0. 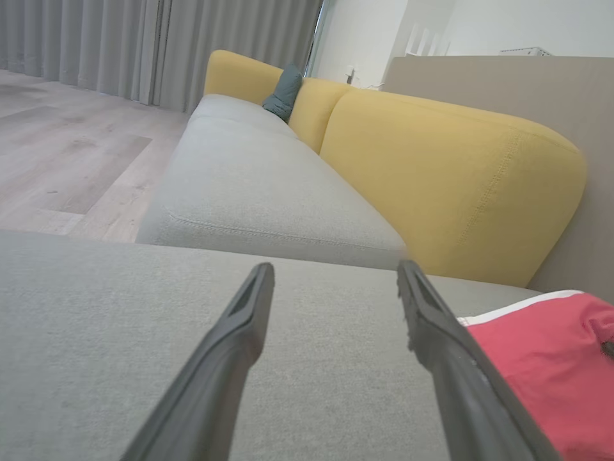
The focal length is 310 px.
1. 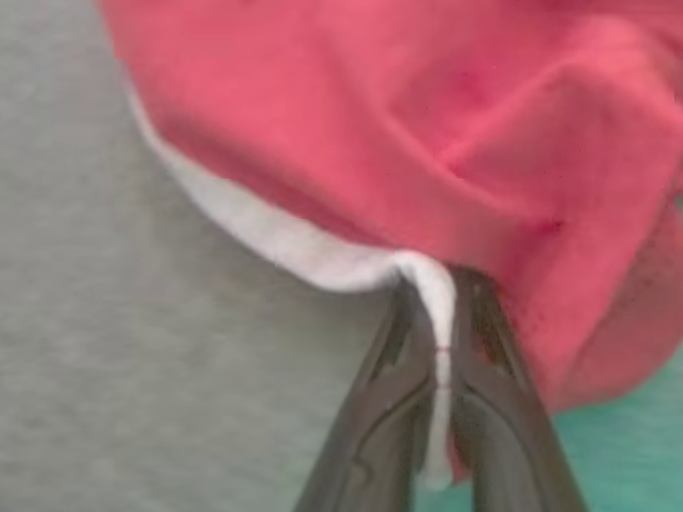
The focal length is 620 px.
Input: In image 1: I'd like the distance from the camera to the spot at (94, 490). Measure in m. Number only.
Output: 0.11
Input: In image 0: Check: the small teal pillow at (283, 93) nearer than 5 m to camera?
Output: yes
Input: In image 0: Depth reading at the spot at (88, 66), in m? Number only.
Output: 3.03
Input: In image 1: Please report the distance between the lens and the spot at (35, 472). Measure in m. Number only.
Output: 0.11
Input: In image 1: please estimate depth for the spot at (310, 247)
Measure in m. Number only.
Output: 0.11
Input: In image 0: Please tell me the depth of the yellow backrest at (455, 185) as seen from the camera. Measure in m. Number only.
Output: 0.67
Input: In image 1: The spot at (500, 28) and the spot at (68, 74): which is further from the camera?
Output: spot at (68, 74)
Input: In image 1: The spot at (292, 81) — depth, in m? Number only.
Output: 0.11
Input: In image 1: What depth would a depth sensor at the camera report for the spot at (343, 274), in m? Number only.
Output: 0.11
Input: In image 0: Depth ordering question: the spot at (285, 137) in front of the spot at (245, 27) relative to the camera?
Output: yes
